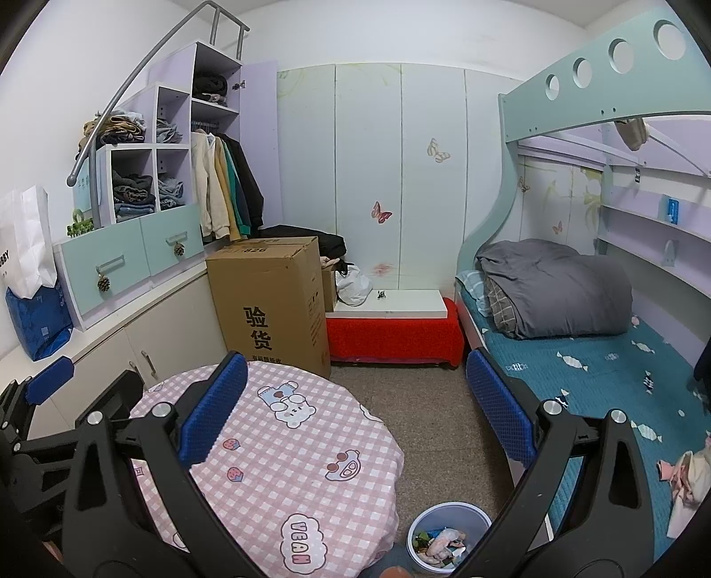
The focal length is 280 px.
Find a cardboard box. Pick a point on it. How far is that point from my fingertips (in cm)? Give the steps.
Where the fingertips would meet: pixel (359, 350), depth ~ 12.9 cm
Cardboard box: pixel (327, 274), depth ~ 145.1 cm
Forward = object depth - fingertip depth = 145.1 - 12.9 = 132.2 cm
Right of the fingertips ~ -15.8 cm
Down from the fingertips ~ -3.8 cm
Distance = sqrt(forward**2 + right**2 + down**2) = sqrt(132.2**2 + (-15.8)**2 + (-3.8)**2) = 133.2 cm
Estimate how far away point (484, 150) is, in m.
1.403
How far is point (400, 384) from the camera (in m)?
1.456
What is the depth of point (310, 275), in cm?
119.3
